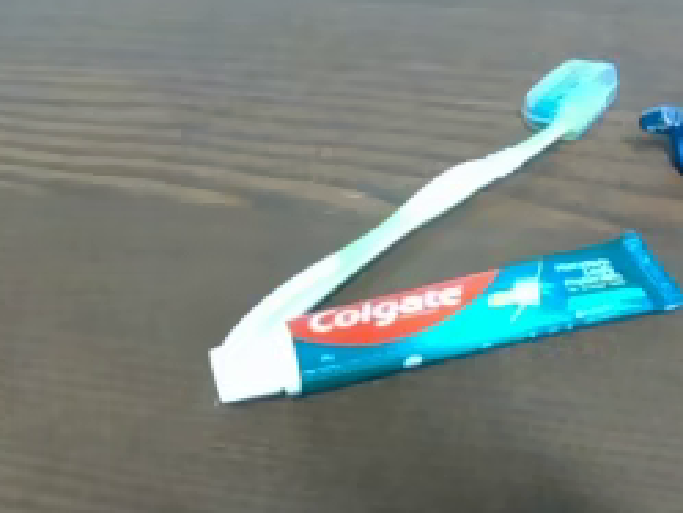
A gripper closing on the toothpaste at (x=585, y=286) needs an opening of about 2.2 centimeters.
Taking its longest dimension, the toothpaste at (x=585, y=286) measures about 14.3 centimeters.
